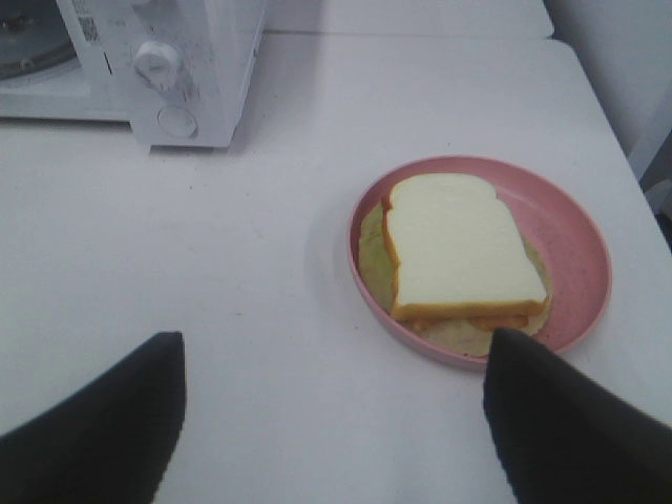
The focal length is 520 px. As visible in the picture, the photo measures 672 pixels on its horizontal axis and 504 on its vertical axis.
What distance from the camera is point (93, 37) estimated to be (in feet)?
1.43

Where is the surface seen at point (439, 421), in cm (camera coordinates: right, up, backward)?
(7.0, -12.8, -35.5)

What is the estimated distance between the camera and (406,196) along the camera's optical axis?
16.88 inches

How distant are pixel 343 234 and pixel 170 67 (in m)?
0.20

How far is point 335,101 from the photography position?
1.957 feet

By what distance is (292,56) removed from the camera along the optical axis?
0.66m

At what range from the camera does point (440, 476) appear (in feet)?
1.09

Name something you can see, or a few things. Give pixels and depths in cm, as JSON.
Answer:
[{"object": "pink plate", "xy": [573, 225], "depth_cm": 43.9}, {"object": "sandwich", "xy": [457, 246], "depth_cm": 39.4}]

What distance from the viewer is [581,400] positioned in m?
0.09

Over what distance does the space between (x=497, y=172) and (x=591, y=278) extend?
0.12 metres

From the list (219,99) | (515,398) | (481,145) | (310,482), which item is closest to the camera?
(515,398)

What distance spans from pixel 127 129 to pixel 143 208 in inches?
4.79

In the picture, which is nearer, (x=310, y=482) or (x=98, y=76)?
(x=310, y=482)

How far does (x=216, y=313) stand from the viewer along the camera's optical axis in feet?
1.35

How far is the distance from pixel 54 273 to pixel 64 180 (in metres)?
0.12

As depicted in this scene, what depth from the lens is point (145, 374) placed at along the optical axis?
9.6 centimetres

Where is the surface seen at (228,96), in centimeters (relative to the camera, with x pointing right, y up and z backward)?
(-10.1, 12.8, -49.8)
